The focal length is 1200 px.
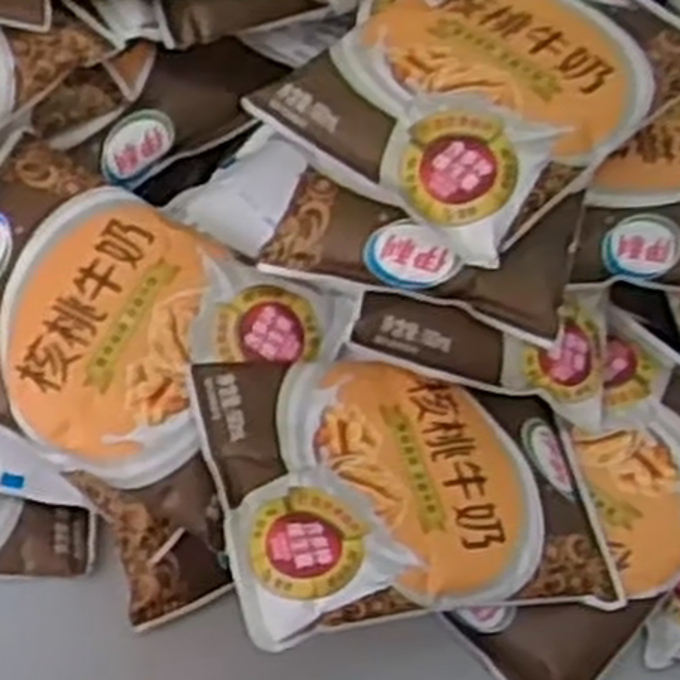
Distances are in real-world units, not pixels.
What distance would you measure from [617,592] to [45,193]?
0.759 ft

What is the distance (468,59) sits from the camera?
0.39 meters

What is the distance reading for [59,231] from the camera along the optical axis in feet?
1.31

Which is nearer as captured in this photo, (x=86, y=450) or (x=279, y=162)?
(x=86, y=450)

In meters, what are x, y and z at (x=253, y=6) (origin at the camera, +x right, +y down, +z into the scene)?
(-0.030, -0.117, 0.439)

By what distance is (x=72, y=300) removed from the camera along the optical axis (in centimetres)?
38.9

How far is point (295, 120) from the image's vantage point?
0.39 metres

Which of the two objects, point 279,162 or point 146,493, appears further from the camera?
point 279,162

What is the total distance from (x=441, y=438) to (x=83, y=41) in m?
0.18

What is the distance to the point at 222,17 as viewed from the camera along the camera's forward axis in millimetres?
439

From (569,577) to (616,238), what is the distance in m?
0.12

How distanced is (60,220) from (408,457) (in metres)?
0.14

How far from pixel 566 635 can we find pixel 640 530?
0.142 feet

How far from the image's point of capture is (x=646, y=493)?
1.324 feet

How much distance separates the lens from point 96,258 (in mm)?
397

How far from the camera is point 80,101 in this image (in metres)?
0.44

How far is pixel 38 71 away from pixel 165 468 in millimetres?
137

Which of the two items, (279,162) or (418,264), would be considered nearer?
(418,264)

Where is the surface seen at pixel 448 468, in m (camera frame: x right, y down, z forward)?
(0.035, 0.042, 0.386)

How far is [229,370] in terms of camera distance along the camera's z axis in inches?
15.54

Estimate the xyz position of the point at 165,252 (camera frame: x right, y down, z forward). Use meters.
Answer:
(-0.058, -0.029, 0.405)
